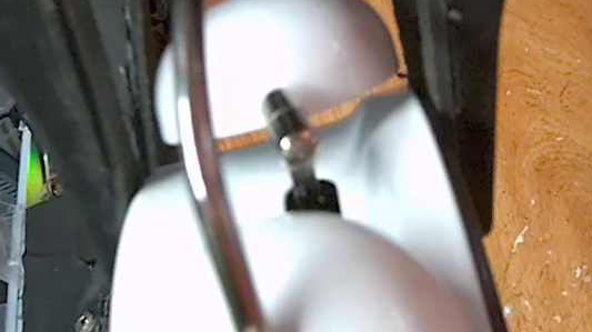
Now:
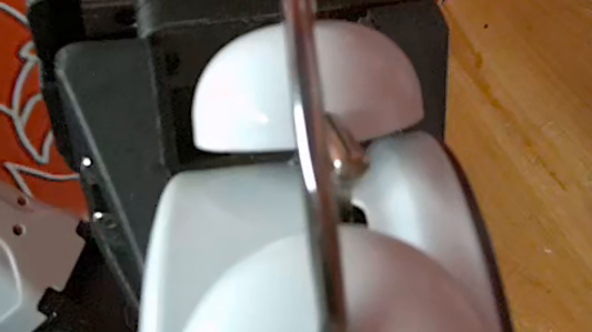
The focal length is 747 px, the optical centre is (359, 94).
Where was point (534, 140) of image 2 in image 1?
out of view
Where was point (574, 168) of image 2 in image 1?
out of view
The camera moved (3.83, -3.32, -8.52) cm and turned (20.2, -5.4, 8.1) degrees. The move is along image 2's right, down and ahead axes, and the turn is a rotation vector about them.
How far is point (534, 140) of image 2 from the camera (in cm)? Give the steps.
Match in image 1: out of view, so can't triangulate
Estimated depth ~ 54.1 cm
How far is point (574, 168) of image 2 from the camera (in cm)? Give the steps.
Match in image 1: out of view, so can't triangulate
Estimated depth ~ 50.5 cm
